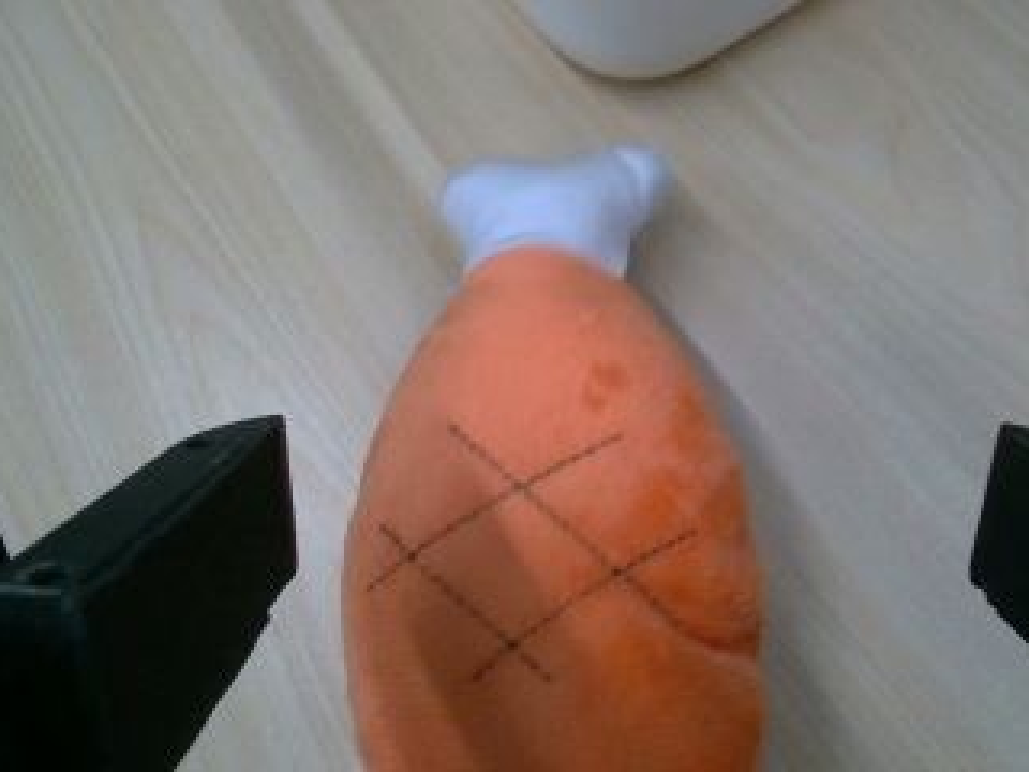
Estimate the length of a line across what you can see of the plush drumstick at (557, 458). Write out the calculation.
Real size ~ 6.8 cm
Edge pixels: (368, 458), (734, 458)
Size in pixels = 734 - 368 = 366 px
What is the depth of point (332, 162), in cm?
19.9
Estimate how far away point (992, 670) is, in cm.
14.4
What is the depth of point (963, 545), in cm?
15.1
